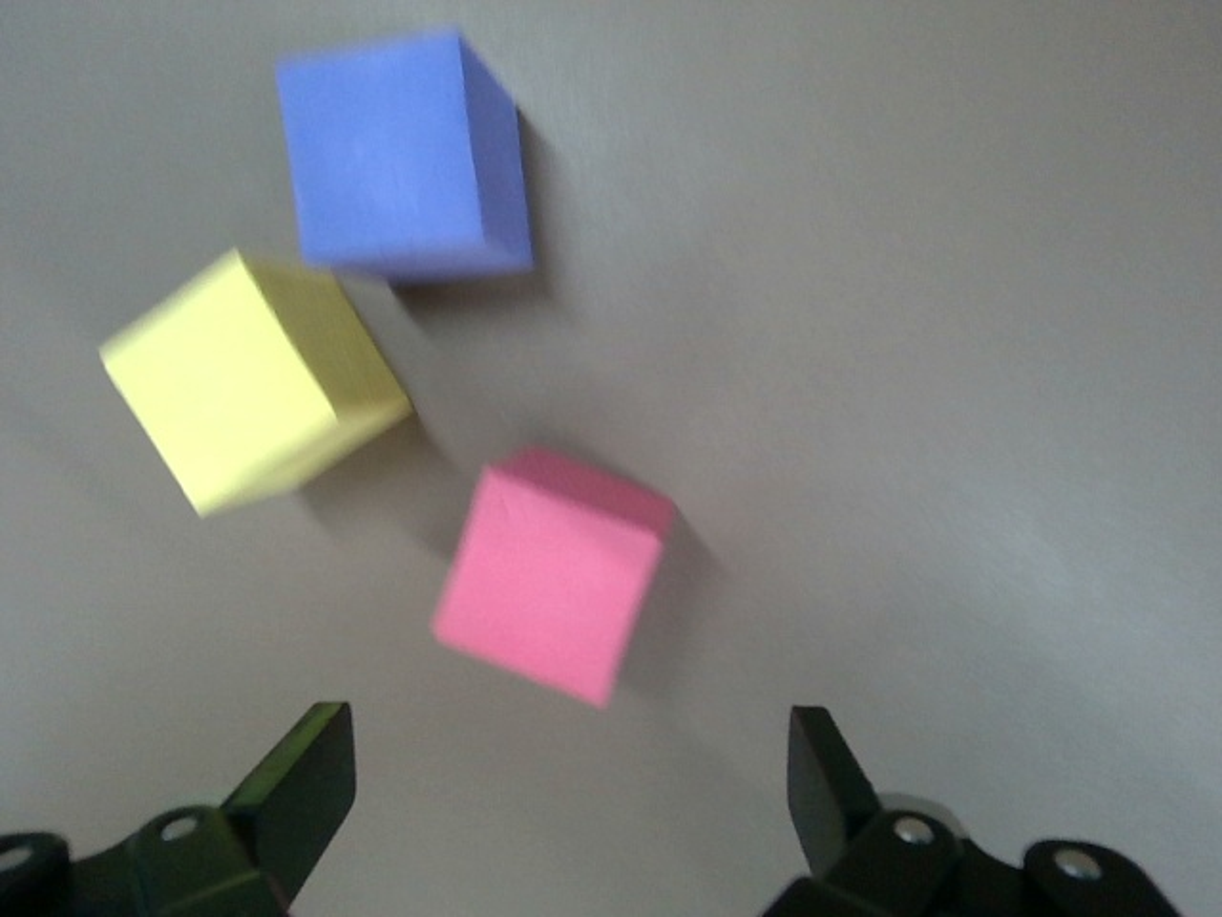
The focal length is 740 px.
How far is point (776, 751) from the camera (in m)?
0.297
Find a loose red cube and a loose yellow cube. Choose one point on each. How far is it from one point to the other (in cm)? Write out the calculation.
Loose red cube: at (556, 575), depth ≈ 23.4 cm
Loose yellow cube: at (251, 379), depth ≈ 23.6 cm
Gap across the image ≈ 11.6 cm
Depth gap = 23.6 − 23.4 = 0.2 cm
Distance = √(gap across the image² + depth gap²) = √(11.6² + 0.2²) = 11.6 cm
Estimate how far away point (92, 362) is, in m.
0.308
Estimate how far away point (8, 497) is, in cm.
32.3
